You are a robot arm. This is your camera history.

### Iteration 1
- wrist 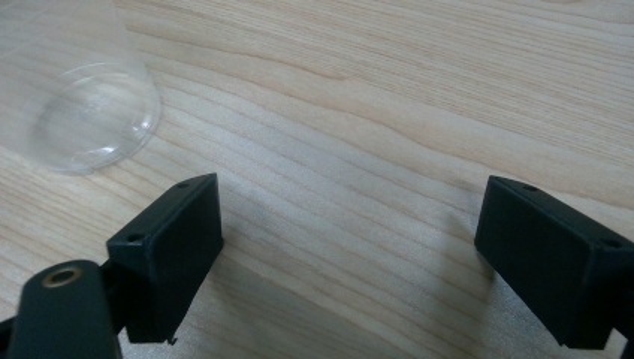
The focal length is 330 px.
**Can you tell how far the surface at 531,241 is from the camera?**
around 0.071 m

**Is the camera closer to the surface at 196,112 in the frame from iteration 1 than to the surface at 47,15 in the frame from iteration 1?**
yep


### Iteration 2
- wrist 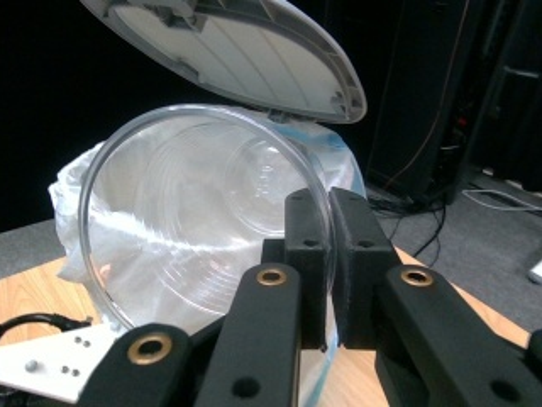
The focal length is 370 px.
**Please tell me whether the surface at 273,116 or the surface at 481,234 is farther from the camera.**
the surface at 481,234

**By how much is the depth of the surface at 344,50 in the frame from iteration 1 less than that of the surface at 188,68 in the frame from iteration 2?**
0.195 m

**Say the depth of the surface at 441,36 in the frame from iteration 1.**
around 0.145 m

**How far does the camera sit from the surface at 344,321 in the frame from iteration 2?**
around 0.082 m

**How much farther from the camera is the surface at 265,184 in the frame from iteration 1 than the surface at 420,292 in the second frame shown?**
0.046 m

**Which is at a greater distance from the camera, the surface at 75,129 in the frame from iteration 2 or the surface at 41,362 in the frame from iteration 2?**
the surface at 75,129 in the frame from iteration 2

